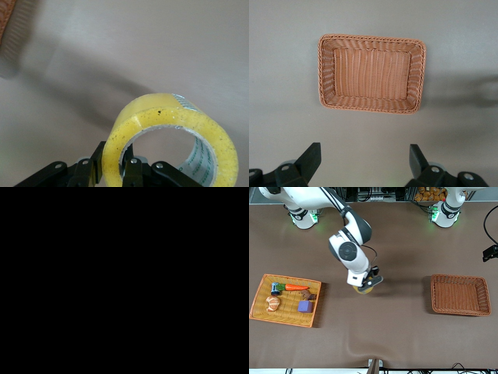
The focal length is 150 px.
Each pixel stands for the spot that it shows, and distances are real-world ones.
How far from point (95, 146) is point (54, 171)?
246mm

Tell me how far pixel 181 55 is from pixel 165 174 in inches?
9.60

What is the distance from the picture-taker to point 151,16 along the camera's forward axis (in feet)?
0.968

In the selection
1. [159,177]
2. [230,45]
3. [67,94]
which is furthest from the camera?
[67,94]

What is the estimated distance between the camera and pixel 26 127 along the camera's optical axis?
37.7cm

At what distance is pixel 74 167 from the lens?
116 mm

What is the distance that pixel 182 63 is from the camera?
0.291m

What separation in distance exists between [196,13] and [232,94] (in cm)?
16.4

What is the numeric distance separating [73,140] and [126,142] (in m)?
0.267

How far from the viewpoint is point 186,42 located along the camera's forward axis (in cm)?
28.6

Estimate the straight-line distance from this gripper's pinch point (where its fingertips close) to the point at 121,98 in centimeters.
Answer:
16.4

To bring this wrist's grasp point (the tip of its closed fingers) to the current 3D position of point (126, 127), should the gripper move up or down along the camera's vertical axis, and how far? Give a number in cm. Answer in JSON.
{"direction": "up", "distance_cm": 3.3}

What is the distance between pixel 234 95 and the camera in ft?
0.906

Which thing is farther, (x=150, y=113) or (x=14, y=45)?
(x=14, y=45)

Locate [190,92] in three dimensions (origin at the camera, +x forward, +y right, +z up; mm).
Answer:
(292, 127, 2)

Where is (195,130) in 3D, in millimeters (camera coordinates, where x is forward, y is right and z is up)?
(117, 55, -29)

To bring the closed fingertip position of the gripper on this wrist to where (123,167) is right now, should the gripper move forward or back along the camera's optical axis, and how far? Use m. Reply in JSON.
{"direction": "back", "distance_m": 0.028}

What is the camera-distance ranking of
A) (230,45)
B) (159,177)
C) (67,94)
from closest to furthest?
1. (159,177)
2. (230,45)
3. (67,94)

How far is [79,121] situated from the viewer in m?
0.345

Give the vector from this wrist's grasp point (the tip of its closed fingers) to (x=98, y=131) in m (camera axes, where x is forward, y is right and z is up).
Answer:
(0.173, -0.049, -0.025)

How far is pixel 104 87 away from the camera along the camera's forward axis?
12.83 inches

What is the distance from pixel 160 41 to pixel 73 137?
28.7 centimetres

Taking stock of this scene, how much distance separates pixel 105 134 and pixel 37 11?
32.3 centimetres

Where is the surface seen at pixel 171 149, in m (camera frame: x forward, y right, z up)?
(0.306, 0.095, -0.113)

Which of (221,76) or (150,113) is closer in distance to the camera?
(150,113)

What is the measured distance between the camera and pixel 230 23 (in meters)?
0.269

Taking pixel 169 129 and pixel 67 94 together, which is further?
pixel 67 94
